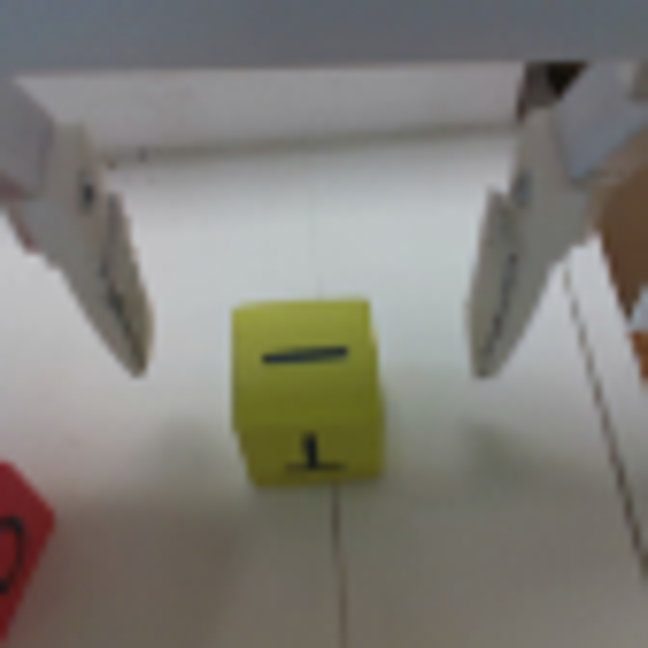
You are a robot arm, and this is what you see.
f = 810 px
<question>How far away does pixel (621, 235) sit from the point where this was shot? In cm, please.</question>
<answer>approx. 32.6 centimetres</answer>
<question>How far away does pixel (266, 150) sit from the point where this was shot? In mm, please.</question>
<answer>approx. 278 millimetres</answer>
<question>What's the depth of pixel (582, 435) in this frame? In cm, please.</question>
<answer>approx. 21.7 centimetres</answer>
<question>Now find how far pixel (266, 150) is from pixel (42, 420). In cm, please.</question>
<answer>approx. 11.6 centimetres</answer>
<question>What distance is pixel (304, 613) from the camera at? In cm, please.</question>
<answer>approx. 19.6 centimetres</answer>
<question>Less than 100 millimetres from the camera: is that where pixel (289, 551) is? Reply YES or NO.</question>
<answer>NO</answer>
